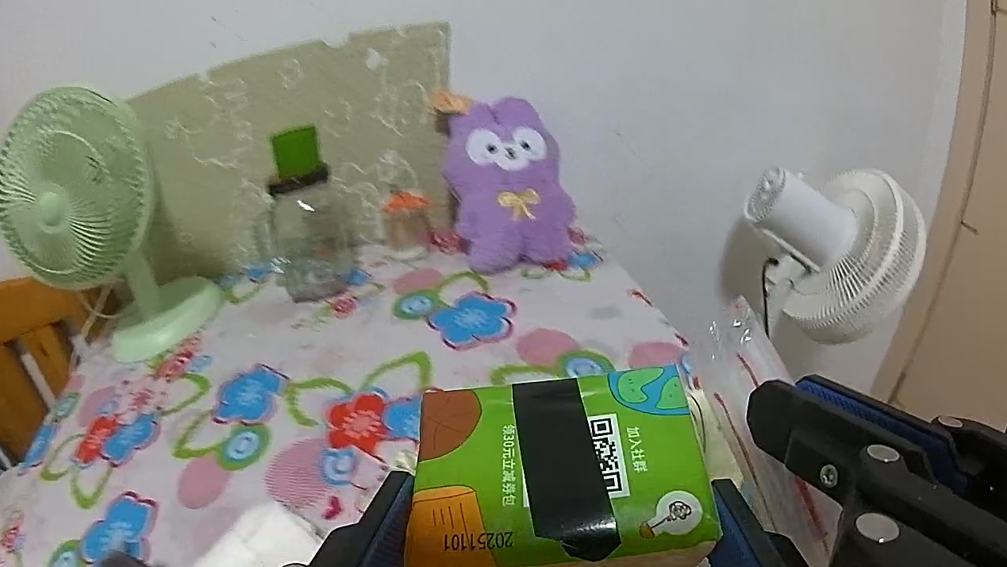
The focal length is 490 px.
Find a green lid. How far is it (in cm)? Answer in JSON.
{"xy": [296, 152], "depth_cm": 41.5}
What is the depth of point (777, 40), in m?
0.601
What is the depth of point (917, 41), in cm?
63.8
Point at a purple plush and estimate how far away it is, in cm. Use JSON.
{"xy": [513, 188], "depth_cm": 51.3}
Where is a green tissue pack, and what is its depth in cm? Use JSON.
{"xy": [561, 474], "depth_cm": 10.9}
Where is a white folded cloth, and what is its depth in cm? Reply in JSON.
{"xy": [251, 553], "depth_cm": 22.1}
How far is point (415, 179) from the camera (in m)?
0.597
